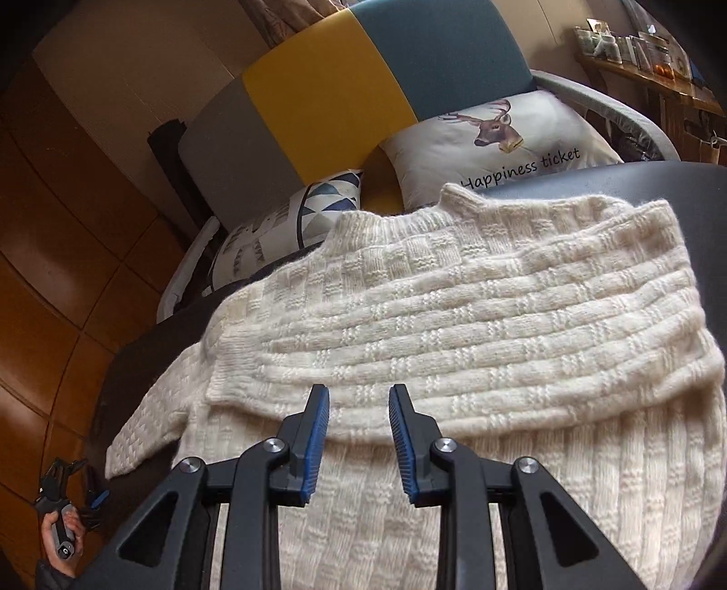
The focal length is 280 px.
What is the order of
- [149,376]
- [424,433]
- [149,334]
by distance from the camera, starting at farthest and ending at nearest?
[149,334]
[149,376]
[424,433]

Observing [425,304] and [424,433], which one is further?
[425,304]

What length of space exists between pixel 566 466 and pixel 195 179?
1149 millimetres

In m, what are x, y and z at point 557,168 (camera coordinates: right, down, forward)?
(0.393, -0.293, 0.384)

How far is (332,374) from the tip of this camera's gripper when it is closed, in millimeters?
56

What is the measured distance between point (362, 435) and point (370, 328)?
7.2 cm

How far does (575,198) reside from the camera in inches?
6.25

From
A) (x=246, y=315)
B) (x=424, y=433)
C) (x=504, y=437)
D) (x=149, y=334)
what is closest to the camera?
(x=424, y=433)

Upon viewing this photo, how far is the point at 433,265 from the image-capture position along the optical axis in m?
0.20

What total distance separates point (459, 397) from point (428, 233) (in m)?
0.14

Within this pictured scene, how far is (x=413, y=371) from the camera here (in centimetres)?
15.7

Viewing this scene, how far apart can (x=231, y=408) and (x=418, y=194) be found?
1.623ft

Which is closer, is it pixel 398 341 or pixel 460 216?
pixel 398 341

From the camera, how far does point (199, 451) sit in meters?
0.21

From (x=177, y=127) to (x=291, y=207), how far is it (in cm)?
73.9

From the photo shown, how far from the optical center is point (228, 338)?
25.2cm

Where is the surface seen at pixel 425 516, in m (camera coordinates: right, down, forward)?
(0.035, 0.103, 0.113)

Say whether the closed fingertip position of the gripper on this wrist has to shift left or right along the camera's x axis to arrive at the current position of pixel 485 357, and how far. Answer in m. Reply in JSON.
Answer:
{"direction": "right", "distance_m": 0.069}

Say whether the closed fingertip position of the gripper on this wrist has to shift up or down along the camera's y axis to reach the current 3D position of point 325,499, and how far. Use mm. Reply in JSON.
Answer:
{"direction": "down", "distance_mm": 74}

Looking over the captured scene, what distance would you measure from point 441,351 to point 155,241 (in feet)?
5.00

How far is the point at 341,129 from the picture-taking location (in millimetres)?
635

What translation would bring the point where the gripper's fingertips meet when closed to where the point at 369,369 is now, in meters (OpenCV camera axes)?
(0.006, -0.004, 0.042)

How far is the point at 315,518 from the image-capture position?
0.447ft

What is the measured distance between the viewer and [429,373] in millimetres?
152

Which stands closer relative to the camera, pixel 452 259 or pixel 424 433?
pixel 424 433

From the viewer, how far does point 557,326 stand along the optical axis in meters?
0.13

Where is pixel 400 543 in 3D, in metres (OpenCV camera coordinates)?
(0.022, 0.119, 0.109)
